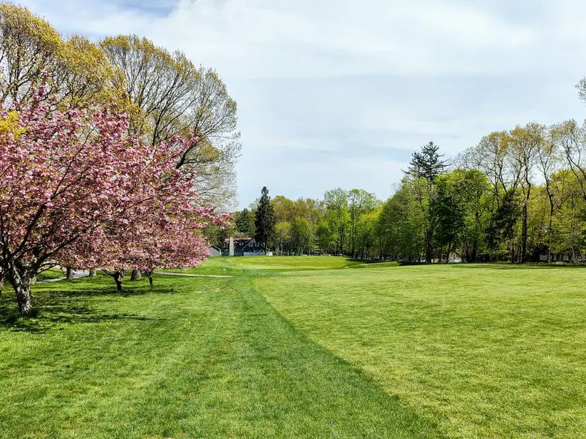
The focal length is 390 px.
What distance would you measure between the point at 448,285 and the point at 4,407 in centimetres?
1927

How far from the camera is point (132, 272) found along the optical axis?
32366 millimetres

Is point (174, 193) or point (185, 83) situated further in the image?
point (185, 83)

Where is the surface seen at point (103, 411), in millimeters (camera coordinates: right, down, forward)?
(-3074, 3116, 6217)

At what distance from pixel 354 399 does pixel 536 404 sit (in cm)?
281

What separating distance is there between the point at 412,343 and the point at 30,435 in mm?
8161

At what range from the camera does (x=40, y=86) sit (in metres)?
11.5

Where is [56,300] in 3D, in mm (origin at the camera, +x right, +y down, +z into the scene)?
(-11112, 3813, 17947)

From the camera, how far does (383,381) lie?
746 cm

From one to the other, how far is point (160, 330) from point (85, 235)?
405 centimetres

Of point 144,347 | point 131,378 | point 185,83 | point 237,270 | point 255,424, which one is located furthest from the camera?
point 237,270

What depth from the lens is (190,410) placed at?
6285 mm

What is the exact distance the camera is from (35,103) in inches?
461

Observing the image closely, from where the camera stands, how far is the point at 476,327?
11164 millimetres

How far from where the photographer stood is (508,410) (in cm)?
608

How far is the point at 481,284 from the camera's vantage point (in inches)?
812

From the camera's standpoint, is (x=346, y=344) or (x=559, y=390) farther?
(x=346, y=344)

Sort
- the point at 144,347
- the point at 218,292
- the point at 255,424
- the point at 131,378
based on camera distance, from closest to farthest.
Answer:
the point at 255,424 < the point at 131,378 < the point at 144,347 < the point at 218,292

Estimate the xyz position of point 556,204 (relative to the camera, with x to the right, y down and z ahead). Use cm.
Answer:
(3380, -192, 5101)

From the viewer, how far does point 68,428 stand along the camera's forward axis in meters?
5.61

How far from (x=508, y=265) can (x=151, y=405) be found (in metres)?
43.6

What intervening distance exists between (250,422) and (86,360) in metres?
5.12

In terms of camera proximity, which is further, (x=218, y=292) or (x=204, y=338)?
(x=218, y=292)
